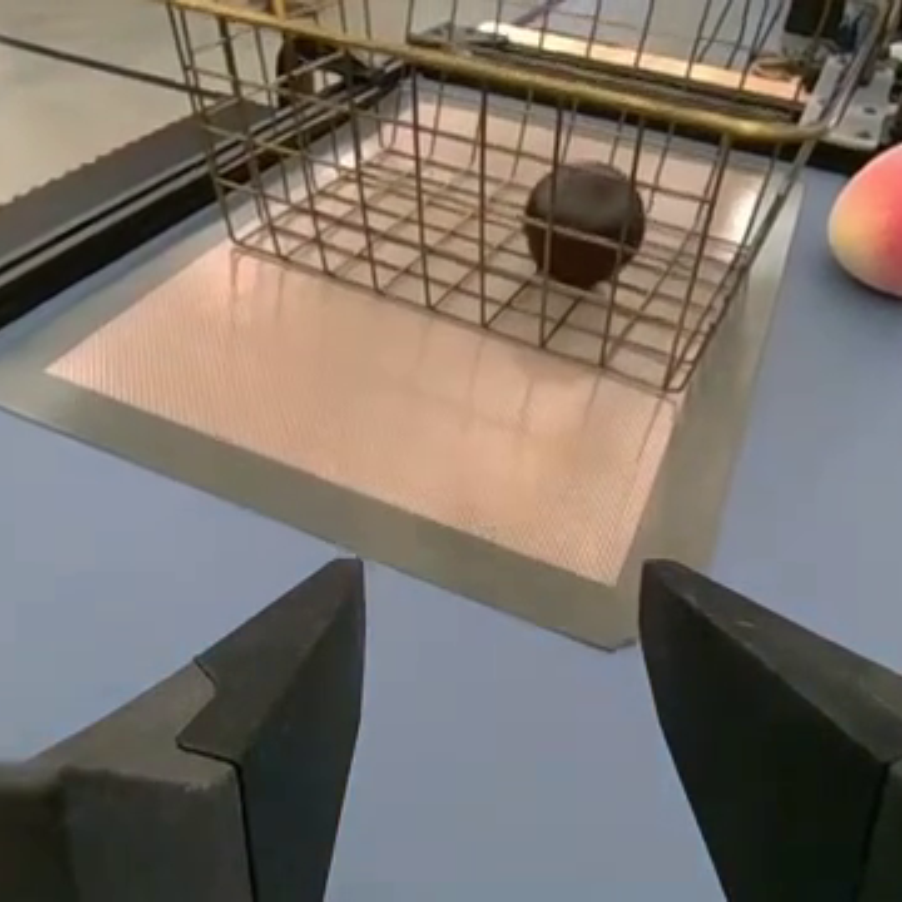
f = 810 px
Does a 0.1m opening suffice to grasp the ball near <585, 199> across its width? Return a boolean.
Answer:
true
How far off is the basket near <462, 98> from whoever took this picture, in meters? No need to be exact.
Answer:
0.61m
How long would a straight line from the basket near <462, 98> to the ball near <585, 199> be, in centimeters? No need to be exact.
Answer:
29cm
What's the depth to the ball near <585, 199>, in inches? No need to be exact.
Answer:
14in
